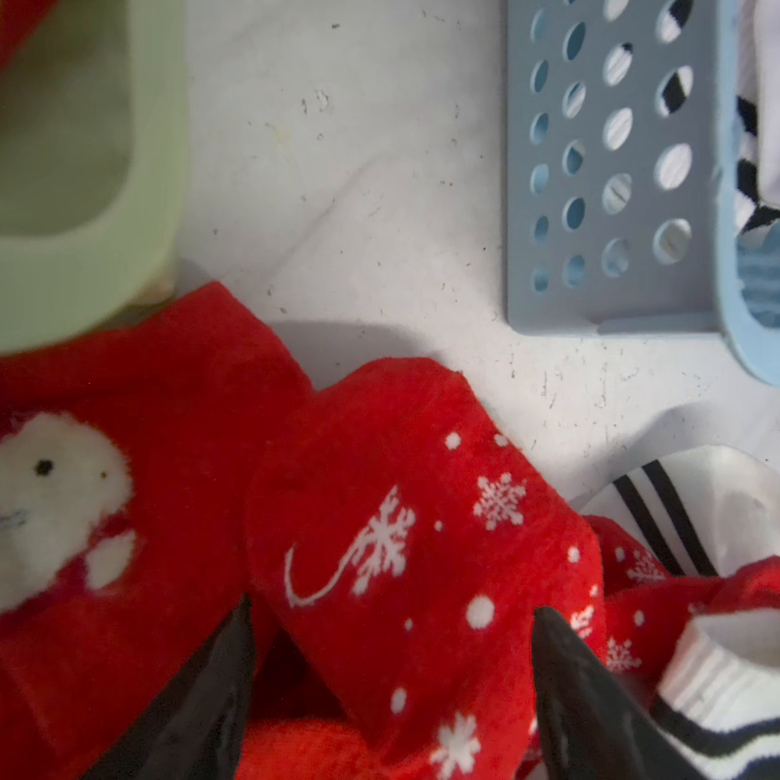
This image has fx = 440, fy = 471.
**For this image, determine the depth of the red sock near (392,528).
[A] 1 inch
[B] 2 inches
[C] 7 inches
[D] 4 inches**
[D]

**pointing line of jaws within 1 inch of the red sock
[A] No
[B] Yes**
[B]

